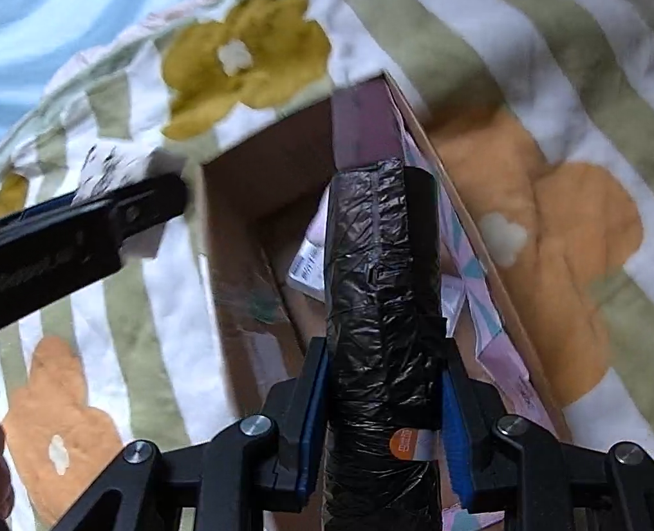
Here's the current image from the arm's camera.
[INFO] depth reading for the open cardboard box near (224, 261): 28.2 centimetres
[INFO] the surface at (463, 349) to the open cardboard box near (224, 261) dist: 18.7 centimetres
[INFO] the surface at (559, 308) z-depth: 26.0 centimetres
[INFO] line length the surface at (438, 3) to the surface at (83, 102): 55.3 centimetres
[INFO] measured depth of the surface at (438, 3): 34.3 centimetres
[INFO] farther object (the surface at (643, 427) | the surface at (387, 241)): the surface at (643, 427)
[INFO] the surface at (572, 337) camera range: 24.7 centimetres
